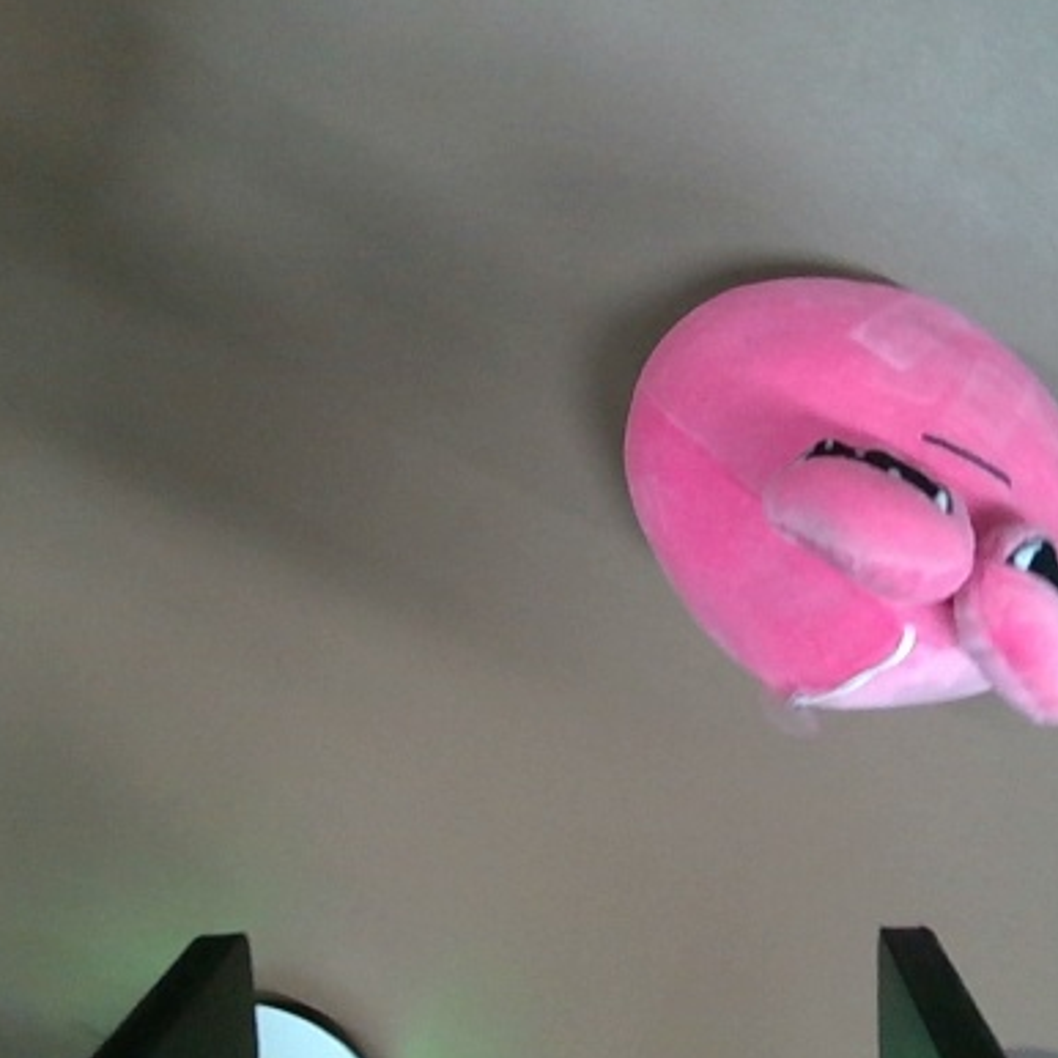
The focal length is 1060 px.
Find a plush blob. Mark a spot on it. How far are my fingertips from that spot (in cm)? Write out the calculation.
Where the fingertips would meet: pixel (567, 949), depth ≈ 16.4 cm
Plush blob: pixel (864, 497), depth ≈ 28.9 cm
Ahead = object depth - fingertip depth = 28.9 - 16.4 = 12.5 cm
Right of the fingertips ≈ 7.3 cm
Down from the fingertips ≈ -7.8 cm
Straight-line distance = sqrt(ahead^2 + right^2 + down^2) = sqrt(12.5^2 + 7.3^2 + (-7.8)^2) = 16.4 cm
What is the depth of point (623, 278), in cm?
45.9
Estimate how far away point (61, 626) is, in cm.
57.7
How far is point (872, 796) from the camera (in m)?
0.544
